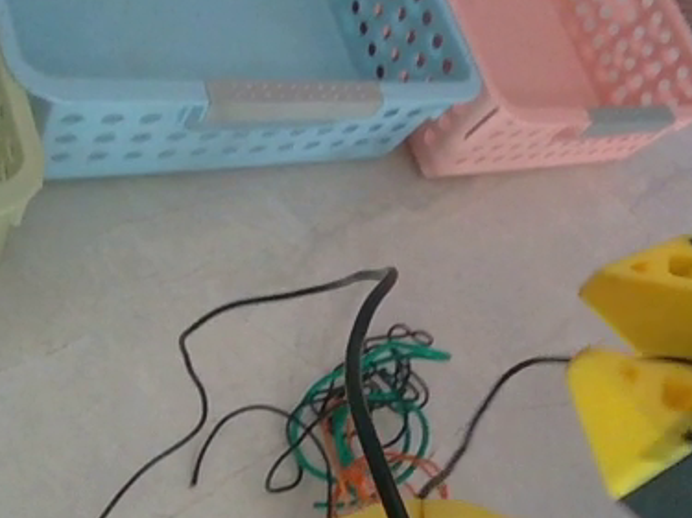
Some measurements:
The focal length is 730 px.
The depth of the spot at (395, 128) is 37.5 centimeters.
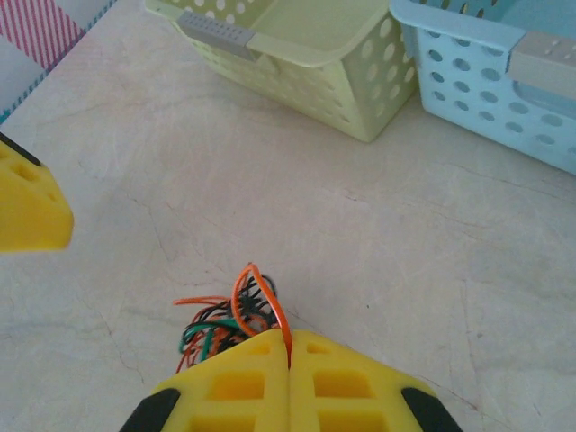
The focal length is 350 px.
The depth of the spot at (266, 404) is 5.9 centimeters.
